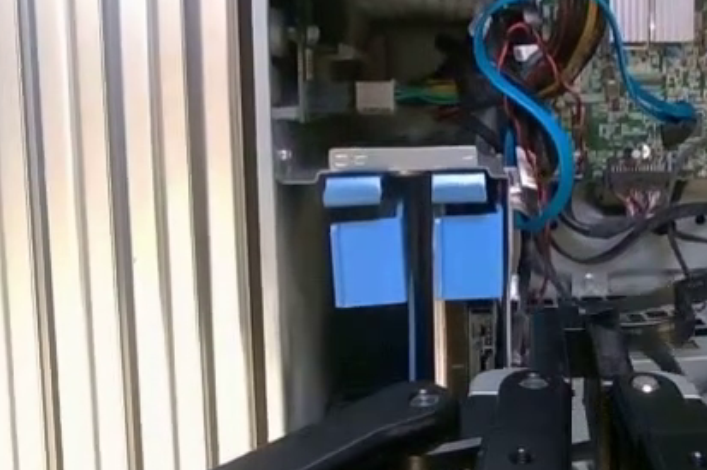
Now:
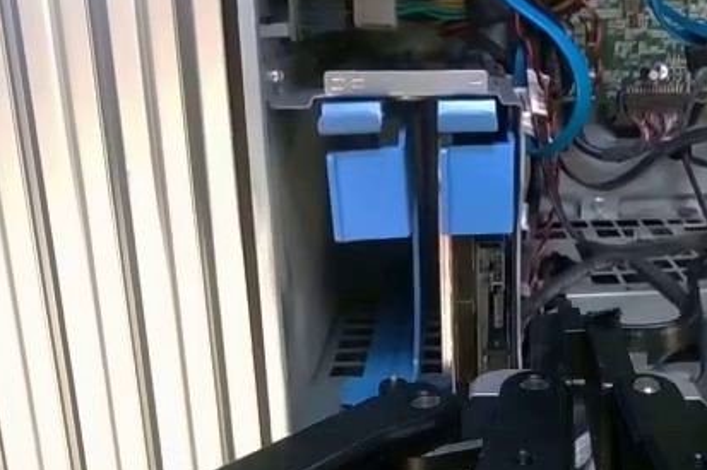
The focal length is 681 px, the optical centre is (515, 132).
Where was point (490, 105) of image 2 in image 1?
[480, 178]
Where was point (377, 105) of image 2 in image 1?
[377, 179]
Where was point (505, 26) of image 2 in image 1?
[496, 110]
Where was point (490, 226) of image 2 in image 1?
[480, 292]
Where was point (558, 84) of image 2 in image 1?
[546, 162]
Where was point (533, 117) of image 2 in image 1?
[523, 191]
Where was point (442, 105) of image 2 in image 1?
[436, 178]
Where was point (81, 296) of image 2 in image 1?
[80, 379]
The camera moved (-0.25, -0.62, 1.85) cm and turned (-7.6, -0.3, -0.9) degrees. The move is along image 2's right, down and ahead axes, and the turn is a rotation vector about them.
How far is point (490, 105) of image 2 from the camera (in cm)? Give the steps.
Match in image 1: (480, 178)
Lens distortion: small
Corrected for the turn = (480, 178) rotated by (7.6, 0.3, 0.9) degrees = (484, 87)
Shift in y = 87 − 105 = -18 px
Pixels from centre = 87 − 132 = -45 px
Depth = (focal length × move down − pixels from centre × move ahead) / shift = (681 × (-0.62) − (-45) × 1.85) / (-18) = (-422.22 − (-83.25)) / (-18) = -338.97 / (-18) = 18.8 cm
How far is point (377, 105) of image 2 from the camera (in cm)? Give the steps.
Match in image 1: (377, 179)
Lens distortion: small
Corrected for the turn = (377, 179) rotated by (7.6, 0.3, 0.9) degrees = (381, 86)
Shift in y = 86 − 105 = -19 px
Pixels from centre = 86 − 132 = -46 px
Depth = (focal length × move down − pixels from centre × move ahead) / shift = (681 × (-0.62) − (-46) × 1.85) / (-19) = (-422.22 − (-85.1)) / (-19) = -337.12 / (-19) = 17.7 cm
